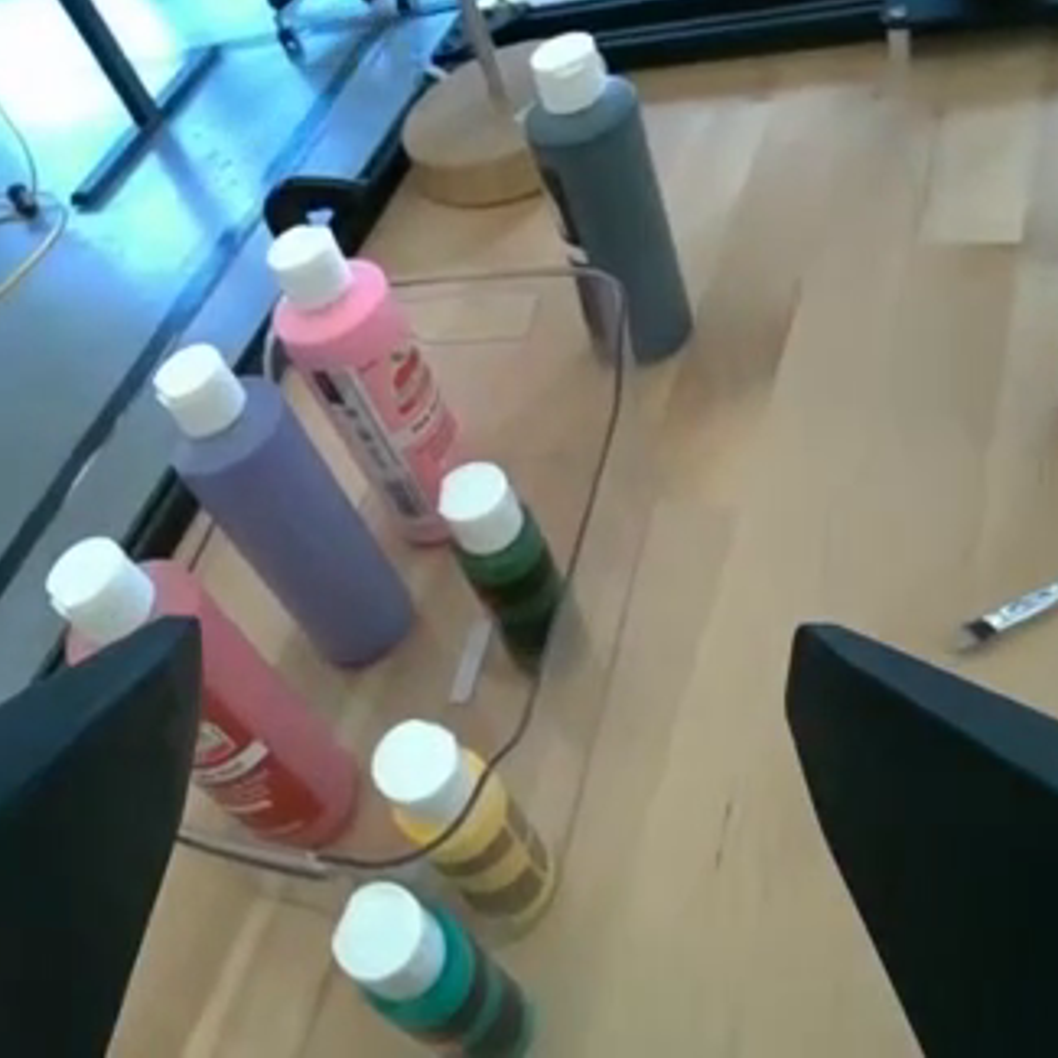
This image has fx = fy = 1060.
Side to side, the width of the small green bottle at (x=502, y=551) is about three centimetres.
The vector from the small green bottle at (x=502, y=551) to the pink paint bottle at (x=343, y=330) has a length of eleven centimetres.
